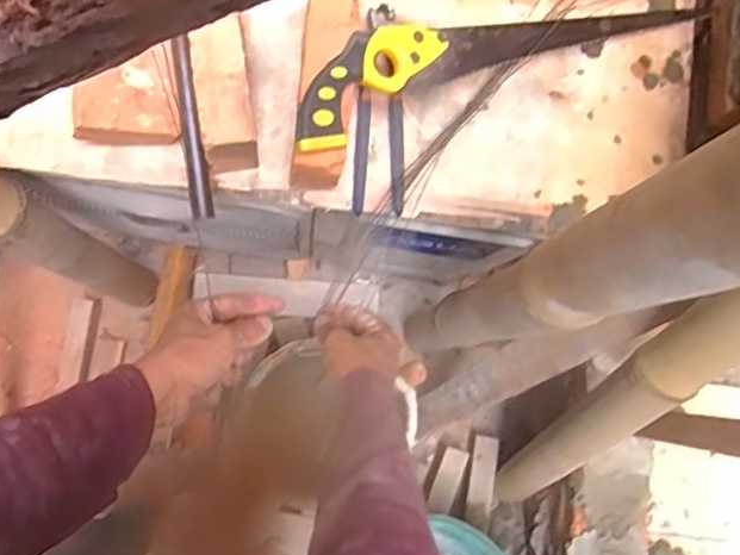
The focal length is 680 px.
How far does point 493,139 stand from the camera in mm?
721

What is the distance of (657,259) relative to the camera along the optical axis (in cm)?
36.0

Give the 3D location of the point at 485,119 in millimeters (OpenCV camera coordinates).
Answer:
(119, -166, 719)

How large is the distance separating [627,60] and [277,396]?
0.754m

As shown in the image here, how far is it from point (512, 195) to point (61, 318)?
0.825m

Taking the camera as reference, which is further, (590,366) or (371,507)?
(590,366)

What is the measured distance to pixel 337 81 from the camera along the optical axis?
23.32 inches

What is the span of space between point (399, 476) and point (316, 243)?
757mm

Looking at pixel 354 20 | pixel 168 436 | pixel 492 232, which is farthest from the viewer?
pixel 168 436

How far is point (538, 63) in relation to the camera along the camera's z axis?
28.64 inches

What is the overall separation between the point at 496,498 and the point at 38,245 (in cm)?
83.1

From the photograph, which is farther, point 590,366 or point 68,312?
point 68,312

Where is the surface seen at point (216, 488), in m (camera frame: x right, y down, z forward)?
(-0.262, 0.359, 1.145)

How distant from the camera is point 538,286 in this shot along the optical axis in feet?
1.700

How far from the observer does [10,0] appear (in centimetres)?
10.7

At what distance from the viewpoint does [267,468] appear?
1.159 m

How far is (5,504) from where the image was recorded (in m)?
0.348

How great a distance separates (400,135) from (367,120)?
0.038m

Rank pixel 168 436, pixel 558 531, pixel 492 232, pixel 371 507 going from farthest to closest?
pixel 168 436
pixel 558 531
pixel 492 232
pixel 371 507

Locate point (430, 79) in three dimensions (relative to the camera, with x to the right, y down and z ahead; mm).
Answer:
(56, -188, 643)

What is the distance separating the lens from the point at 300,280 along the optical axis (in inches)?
47.25

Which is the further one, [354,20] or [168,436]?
[168,436]

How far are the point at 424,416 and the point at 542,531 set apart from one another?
0.785ft
